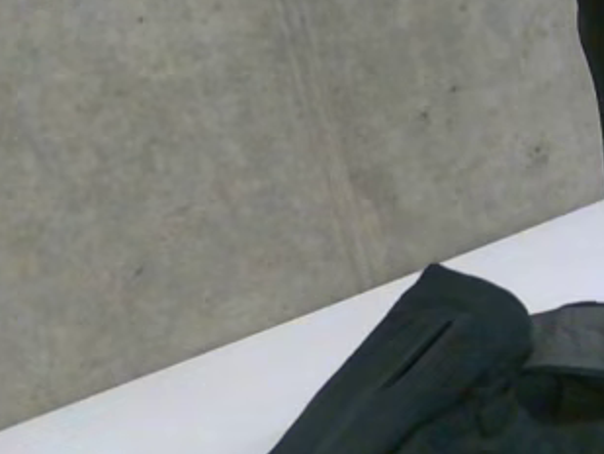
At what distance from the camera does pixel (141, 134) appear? Roughly 68 centimetres
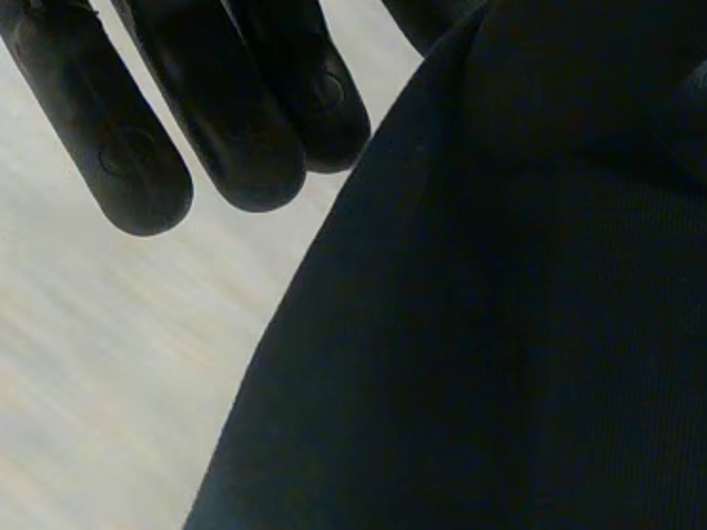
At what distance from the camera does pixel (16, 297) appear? Roughly 53 centimetres
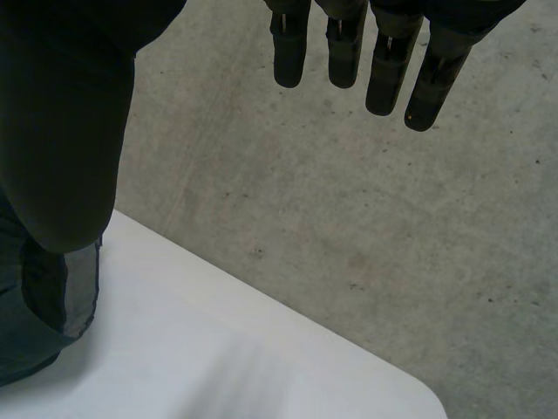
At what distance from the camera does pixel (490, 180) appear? Roughly 61 centimetres
